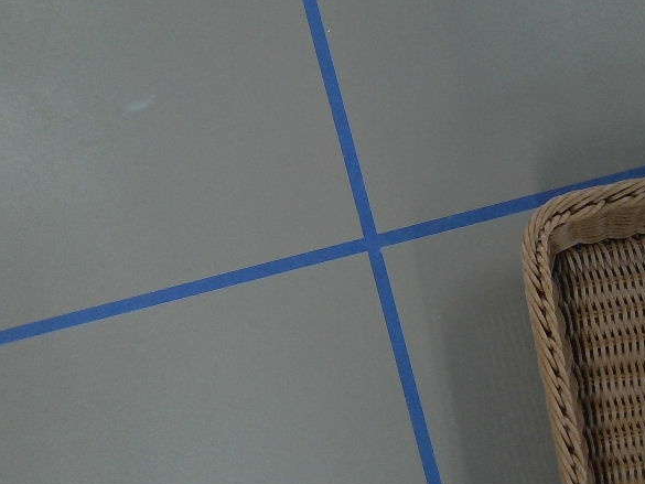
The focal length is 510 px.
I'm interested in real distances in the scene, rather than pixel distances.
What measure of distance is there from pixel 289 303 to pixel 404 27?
0.223 meters

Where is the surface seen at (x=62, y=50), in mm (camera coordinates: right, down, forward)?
(-200, -148, 398)

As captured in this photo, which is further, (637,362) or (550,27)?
(550,27)

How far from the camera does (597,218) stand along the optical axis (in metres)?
0.323

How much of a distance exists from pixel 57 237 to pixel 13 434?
15.4 centimetres

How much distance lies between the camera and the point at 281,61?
1.268ft

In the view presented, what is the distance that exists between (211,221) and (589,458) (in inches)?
12.39

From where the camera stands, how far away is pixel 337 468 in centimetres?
37.4

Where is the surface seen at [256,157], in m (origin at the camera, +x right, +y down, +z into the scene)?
(-0.050, -0.064, 0.386)

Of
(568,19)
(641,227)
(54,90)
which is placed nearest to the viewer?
(641,227)

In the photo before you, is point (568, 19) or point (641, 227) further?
point (568, 19)

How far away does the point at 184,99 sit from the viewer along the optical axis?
0.391 m

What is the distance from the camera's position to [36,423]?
0.391 m

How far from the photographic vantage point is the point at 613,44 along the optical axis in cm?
37.0

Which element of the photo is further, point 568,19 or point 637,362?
point 568,19

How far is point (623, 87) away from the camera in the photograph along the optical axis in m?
0.369

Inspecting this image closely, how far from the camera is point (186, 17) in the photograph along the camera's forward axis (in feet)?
1.287

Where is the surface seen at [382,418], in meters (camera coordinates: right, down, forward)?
(0.044, 0.129, 0.373)

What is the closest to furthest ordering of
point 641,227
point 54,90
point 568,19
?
1. point 641,227
2. point 568,19
3. point 54,90

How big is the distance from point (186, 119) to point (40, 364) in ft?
0.712

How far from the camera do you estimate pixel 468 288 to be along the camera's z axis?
0.372 metres

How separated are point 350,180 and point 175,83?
0.497 ft

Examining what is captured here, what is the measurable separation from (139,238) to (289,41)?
187 millimetres
